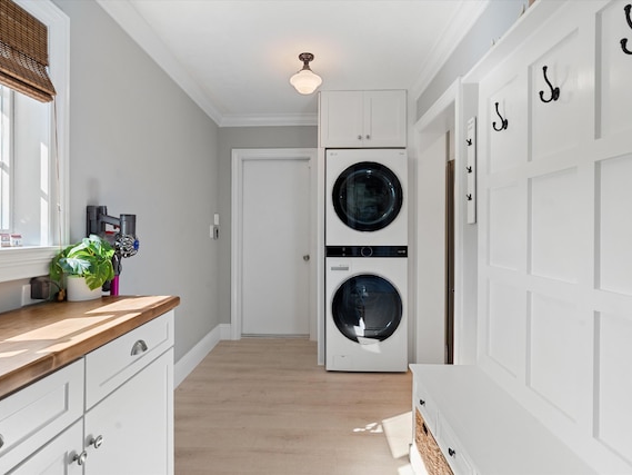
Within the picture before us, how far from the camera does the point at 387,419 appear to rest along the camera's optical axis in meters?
2.38

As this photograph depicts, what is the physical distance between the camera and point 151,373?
134cm

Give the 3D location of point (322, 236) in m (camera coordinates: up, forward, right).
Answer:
(0.01, 3.25, 0.06)

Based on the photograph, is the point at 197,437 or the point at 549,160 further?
the point at 197,437

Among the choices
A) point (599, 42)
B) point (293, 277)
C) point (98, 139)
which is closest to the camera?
point (599, 42)

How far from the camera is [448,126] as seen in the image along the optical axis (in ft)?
9.66

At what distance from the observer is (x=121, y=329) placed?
3.63 ft

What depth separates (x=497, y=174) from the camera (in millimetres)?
1685

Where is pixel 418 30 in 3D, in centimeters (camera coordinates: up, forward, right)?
(127, 228, 63)

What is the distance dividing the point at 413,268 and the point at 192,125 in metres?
2.28

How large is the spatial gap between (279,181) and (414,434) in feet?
9.52

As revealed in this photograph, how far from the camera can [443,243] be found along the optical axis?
3.20 meters

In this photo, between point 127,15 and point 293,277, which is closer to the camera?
point 127,15

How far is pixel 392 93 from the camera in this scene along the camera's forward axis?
324 cm

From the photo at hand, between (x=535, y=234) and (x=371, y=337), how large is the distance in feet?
6.55

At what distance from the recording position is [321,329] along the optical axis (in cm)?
331

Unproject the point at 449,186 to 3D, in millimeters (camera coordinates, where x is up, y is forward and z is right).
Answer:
(440, 3212, 1146)

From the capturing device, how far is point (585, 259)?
1089mm

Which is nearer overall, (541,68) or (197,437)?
(541,68)

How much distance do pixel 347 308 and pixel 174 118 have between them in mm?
2047

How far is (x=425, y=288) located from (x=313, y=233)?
139cm

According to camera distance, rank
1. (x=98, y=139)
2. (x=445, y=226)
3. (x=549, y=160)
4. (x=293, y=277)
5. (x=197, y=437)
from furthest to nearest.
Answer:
(x=293, y=277), (x=445, y=226), (x=197, y=437), (x=98, y=139), (x=549, y=160)

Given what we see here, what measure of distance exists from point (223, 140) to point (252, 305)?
6.05 ft
